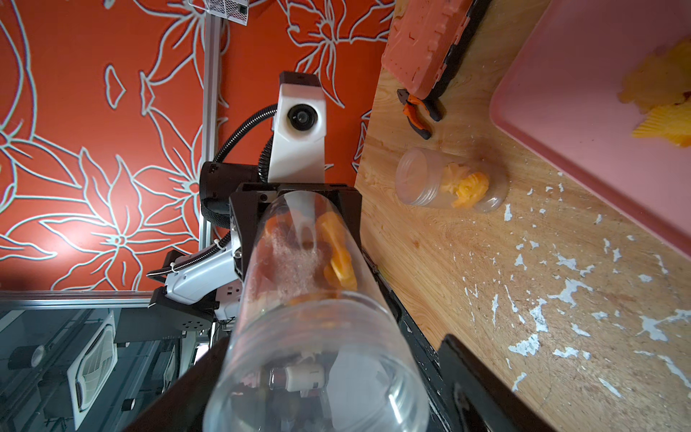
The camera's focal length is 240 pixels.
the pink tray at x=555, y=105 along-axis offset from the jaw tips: 22 centimeters
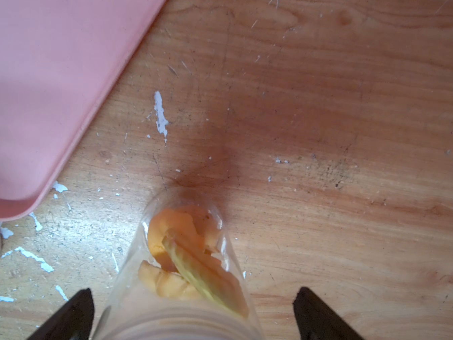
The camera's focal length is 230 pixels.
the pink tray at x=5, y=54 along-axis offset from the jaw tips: 10 centimeters
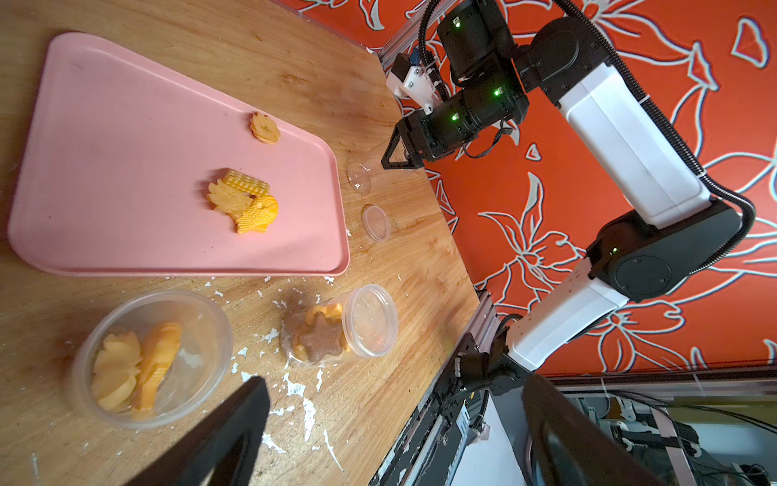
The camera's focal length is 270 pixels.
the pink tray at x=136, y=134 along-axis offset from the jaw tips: 22 centimeters
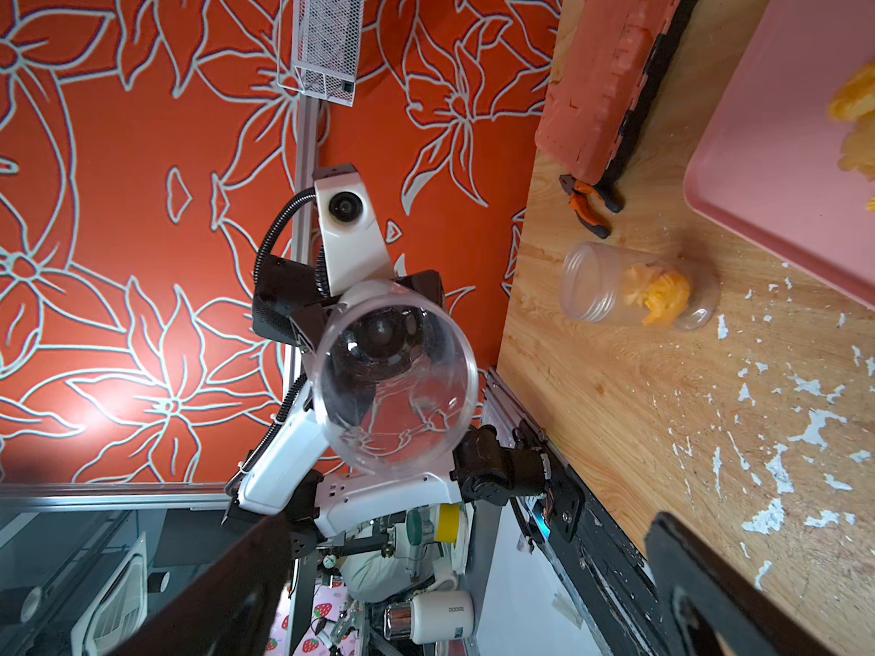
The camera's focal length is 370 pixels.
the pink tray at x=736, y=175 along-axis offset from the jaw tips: 28 centimeters
